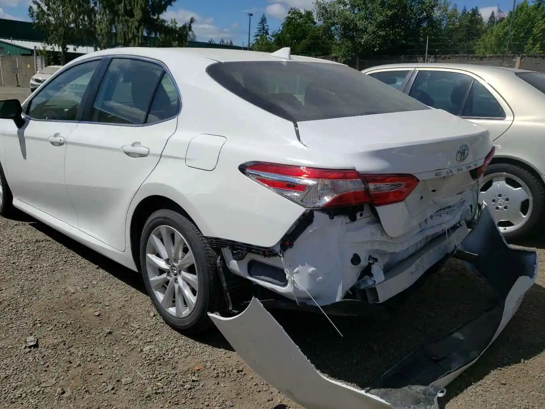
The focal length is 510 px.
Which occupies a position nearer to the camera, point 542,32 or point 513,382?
point 513,382

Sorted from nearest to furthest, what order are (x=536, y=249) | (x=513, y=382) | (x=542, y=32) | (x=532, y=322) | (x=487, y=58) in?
1. (x=513, y=382)
2. (x=532, y=322)
3. (x=536, y=249)
4. (x=487, y=58)
5. (x=542, y=32)

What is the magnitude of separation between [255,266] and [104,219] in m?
1.44

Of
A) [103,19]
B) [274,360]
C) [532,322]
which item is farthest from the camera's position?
[103,19]

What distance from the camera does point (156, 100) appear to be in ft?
10.5

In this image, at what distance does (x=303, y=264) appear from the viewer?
7.66ft

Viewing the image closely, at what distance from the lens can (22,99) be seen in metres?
21.7

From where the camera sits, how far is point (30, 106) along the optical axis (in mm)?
4430

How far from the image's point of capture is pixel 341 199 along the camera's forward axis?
2.28m

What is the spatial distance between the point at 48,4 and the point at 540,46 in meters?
30.4

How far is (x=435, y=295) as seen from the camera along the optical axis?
3717mm

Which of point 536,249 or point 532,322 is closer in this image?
point 532,322

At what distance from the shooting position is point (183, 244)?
9.52 feet

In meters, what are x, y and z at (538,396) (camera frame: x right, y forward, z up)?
(1.37, 2.62, -0.99)

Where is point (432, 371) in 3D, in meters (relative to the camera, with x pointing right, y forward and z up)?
(0.82, 2.63, -0.86)

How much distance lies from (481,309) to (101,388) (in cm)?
251

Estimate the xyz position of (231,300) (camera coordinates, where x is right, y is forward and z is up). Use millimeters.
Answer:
(-222, 2761, -521)

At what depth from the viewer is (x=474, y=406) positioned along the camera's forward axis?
8.31 ft

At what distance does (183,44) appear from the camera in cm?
3504

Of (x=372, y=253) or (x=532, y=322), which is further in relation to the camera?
(x=532, y=322)

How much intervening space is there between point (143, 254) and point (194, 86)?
3.56ft

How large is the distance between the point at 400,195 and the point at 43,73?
21247 millimetres

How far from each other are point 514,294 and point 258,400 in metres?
1.62
